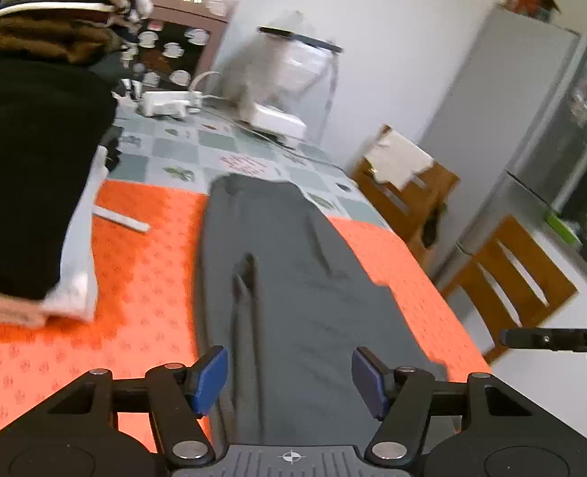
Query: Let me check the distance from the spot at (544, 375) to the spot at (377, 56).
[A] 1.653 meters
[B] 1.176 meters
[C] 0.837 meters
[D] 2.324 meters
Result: [A] 1.653 meters
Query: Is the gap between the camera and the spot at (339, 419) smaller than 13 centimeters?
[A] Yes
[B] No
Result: [B] No
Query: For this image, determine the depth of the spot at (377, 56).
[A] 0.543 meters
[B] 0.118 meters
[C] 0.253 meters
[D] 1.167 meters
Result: [D] 1.167 meters
